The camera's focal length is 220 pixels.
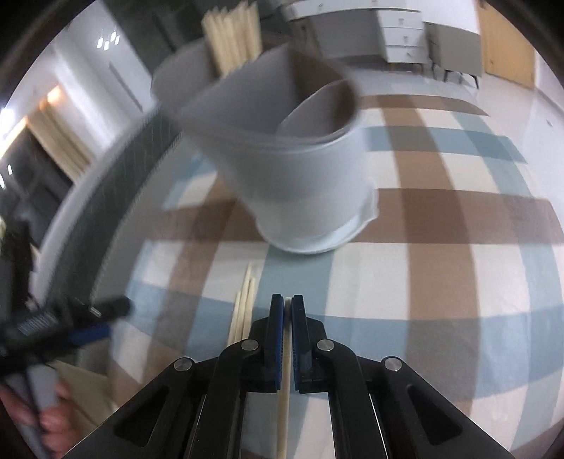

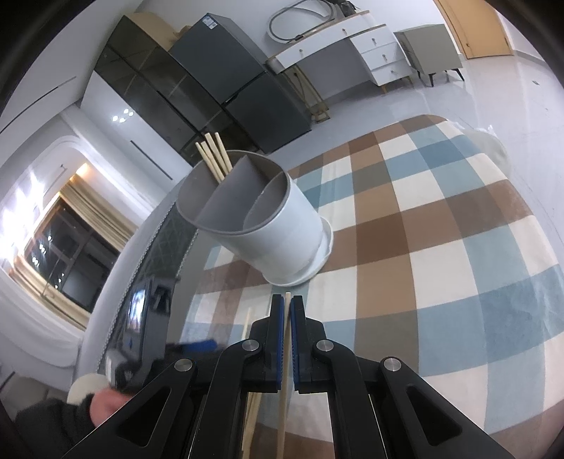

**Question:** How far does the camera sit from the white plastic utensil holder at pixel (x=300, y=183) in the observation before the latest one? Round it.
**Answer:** approx. 0.11 m

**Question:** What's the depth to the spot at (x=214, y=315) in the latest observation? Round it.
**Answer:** approx. 0.35 m

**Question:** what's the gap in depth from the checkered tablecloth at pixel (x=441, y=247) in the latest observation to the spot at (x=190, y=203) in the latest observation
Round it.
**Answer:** approx. 0.05 m

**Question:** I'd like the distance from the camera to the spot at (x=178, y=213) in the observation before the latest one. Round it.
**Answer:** approx. 0.30 m

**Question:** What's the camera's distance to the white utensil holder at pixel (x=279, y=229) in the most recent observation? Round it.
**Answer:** approx. 0.21 m

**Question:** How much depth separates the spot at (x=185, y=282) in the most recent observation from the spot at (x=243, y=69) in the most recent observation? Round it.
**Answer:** approx. 0.39 m

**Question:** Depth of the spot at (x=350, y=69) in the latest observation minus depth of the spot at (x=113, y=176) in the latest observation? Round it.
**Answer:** approx. -0.50 m

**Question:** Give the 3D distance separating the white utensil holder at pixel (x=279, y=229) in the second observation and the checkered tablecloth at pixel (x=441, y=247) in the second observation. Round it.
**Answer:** approx. 0.17 m

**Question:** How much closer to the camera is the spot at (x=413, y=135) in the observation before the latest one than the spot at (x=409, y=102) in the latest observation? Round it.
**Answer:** 0.83 m

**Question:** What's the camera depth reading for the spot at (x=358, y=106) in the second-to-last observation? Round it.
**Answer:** approx. 0.10 m

